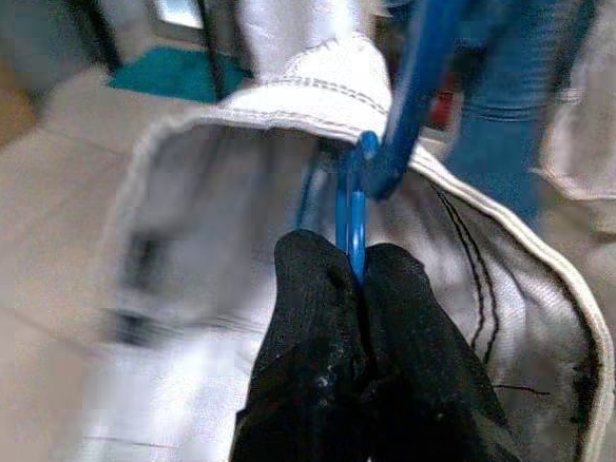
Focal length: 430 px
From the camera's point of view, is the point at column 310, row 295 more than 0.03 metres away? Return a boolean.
True
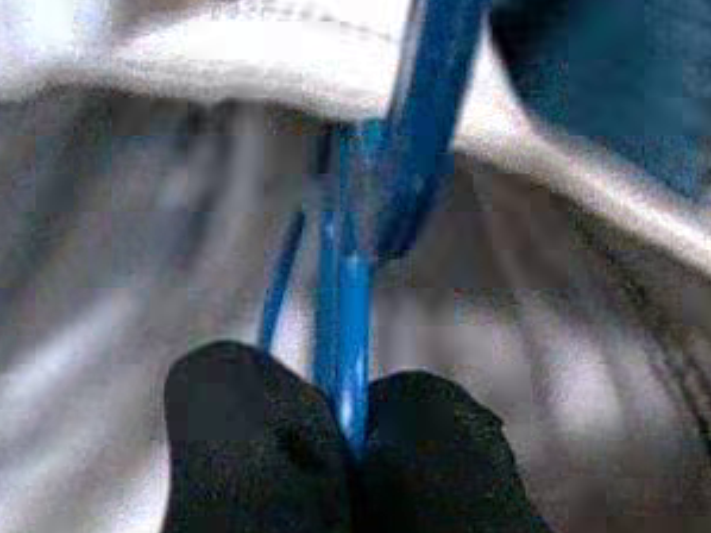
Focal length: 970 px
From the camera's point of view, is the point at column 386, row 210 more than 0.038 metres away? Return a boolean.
True
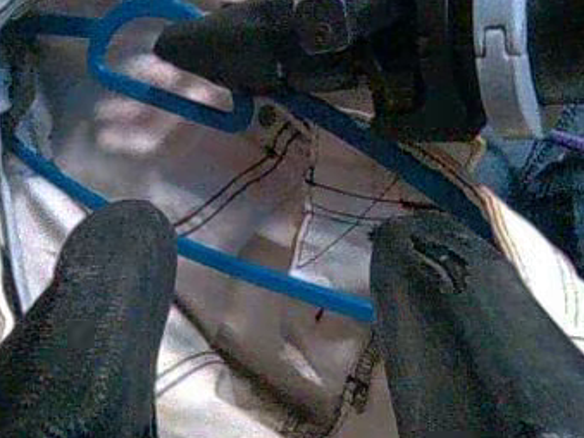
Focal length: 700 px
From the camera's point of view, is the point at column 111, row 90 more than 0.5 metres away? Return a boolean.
False
